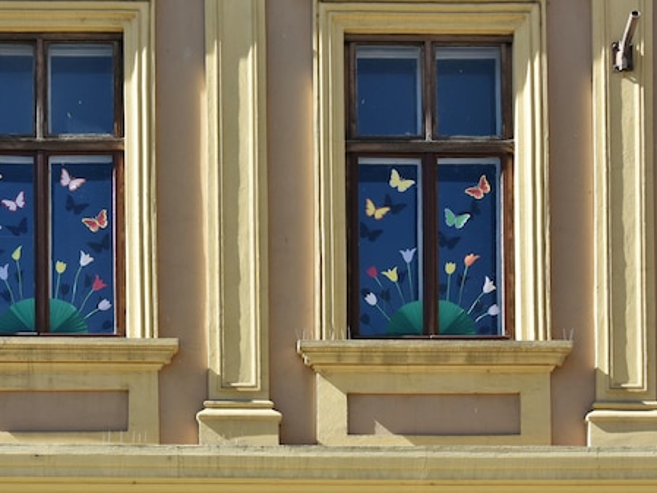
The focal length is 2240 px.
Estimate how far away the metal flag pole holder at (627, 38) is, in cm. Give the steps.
Edges: (631, 10), (622, 71)
True size ≈ 33.7 cm
Apparent size = √((631 - 622)² + (71 - 10)²) = 62 px
Distance = focal length · true size / apparent size = 2240 · 33.7 / 62 = 1217.5 cm
